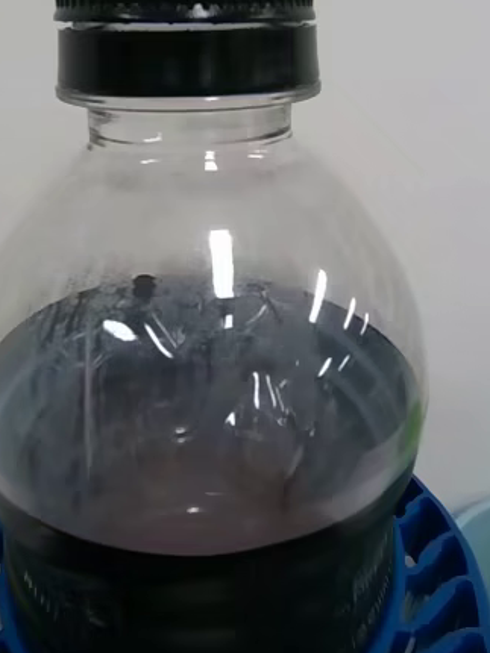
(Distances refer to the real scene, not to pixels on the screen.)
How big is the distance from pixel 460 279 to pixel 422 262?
0.023 meters

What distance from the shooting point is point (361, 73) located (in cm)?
22.6

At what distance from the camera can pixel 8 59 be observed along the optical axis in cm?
19.8

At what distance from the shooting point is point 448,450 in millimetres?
317

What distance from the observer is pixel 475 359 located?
0.976 ft

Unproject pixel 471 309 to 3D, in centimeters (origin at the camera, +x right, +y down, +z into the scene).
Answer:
(10.5, -0.8, 28.4)

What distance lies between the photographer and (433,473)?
32.1 centimetres

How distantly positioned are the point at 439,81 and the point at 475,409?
16.4cm

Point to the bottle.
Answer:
[196, 394]

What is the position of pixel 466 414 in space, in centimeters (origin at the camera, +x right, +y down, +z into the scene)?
(11.1, 4.3, 31.1)

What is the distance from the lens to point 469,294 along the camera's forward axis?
0.280 metres

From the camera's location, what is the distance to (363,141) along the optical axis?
23.6 centimetres

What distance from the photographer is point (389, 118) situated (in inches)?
9.26
